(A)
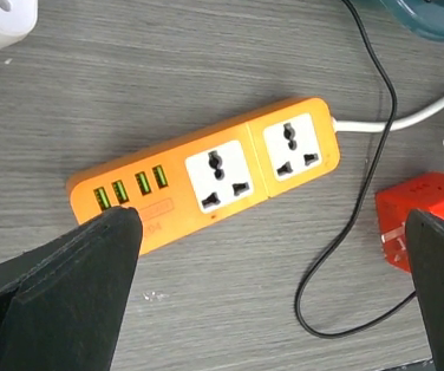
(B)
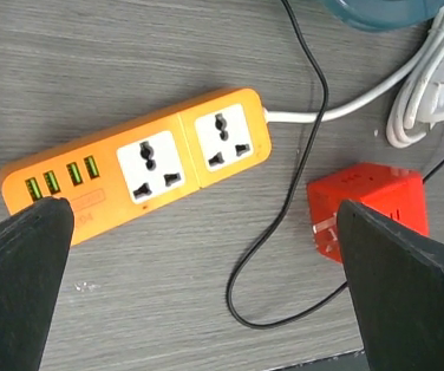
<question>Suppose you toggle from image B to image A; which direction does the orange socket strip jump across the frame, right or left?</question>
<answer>right</answer>
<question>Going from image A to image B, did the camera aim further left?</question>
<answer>no</answer>
